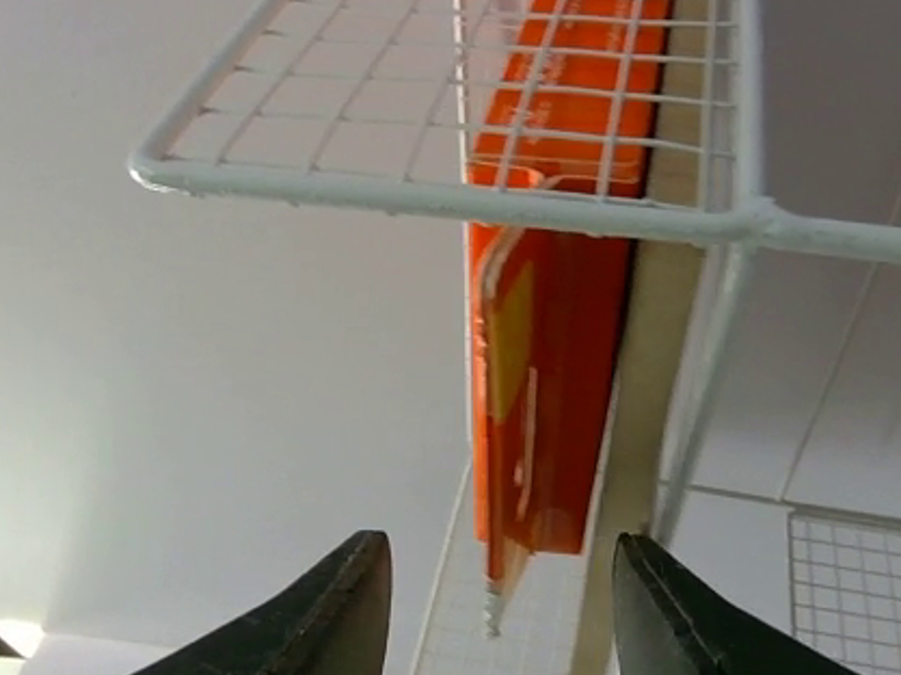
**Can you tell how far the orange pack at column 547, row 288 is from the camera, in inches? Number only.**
5.3

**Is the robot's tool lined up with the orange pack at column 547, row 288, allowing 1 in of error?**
no

